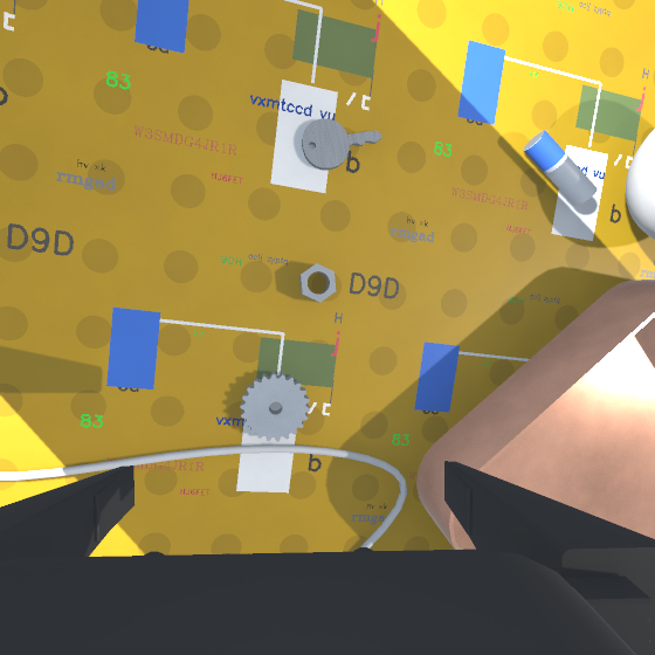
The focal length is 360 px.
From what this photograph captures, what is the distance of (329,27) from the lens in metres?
0.200

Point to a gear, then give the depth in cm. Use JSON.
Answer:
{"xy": [270, 418], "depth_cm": 20.8}

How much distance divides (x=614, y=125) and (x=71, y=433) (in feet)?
1.255

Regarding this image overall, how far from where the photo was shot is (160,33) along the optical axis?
0.187 metres

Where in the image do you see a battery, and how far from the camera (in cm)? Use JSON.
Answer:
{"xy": [559, 169], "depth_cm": 21.7}

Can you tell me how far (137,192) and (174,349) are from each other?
0.285ft

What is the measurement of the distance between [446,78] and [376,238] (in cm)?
10.3

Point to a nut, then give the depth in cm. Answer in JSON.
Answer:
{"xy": [326, 276], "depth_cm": 20.5}

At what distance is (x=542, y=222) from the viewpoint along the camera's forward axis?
23.2 cm

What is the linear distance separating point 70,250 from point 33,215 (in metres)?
0.024

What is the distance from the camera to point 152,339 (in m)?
0.200

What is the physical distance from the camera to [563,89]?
226 mm

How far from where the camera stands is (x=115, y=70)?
0.185 meters

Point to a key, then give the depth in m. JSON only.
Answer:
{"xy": [331, 143], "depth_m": 0.203}

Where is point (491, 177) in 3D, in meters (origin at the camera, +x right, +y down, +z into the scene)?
(0.103, -0.094, 0.224)

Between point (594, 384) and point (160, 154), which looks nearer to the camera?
point (160, 154)

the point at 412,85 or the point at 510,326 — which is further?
the point at 510,326

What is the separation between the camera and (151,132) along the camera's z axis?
0.191m

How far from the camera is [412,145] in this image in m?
0.214

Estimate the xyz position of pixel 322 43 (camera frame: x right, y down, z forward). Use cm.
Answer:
(-0.3, -15.9, 20.0)

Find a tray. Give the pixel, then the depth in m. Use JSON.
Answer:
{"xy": [580, 433], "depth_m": 0.249}
